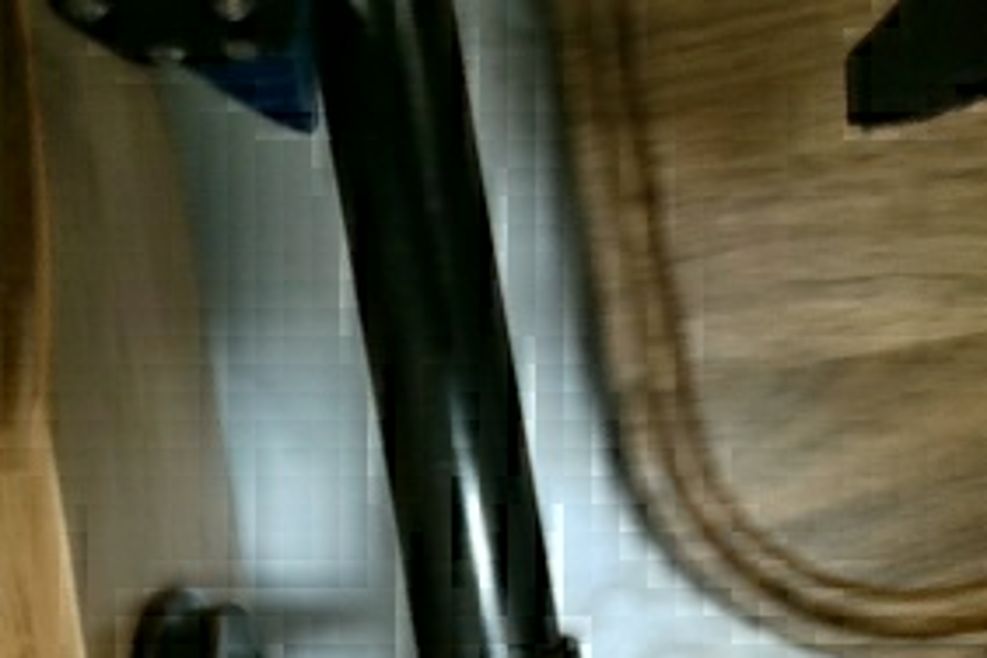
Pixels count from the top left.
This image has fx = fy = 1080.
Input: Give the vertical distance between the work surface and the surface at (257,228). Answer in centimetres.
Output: 0.0
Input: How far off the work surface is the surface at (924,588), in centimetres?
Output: 1.5
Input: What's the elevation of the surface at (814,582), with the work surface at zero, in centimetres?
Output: 1.5
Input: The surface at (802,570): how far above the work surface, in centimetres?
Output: 1.5
